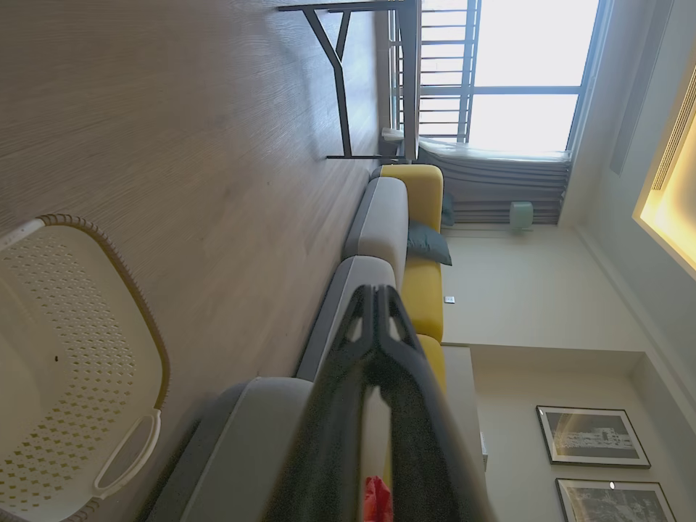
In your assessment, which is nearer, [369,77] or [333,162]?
[333,162]

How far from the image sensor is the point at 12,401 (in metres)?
0.461

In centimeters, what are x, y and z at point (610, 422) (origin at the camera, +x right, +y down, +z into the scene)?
(188.9, 117.6, 238.1)

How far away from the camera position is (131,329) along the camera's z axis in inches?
19.51

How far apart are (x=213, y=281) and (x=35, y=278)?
0.453m

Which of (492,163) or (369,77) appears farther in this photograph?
(492,163)

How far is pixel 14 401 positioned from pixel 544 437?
2826mm

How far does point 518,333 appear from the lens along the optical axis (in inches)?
104.60

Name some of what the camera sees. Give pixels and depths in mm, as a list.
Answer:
- basket (69, 349): 515 mm

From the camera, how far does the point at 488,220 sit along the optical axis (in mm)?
3906

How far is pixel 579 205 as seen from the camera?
356.8cm

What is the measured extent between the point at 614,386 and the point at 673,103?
7.253ft

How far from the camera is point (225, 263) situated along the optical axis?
37.45 inches

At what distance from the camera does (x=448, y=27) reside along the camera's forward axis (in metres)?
3.180

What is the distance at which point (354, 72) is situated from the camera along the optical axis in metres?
2.273

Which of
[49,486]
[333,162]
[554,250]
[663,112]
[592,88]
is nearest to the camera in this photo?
[49,486]

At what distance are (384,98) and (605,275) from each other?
2.716 meters

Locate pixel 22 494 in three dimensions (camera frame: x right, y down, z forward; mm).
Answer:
(-350, 251, 403)
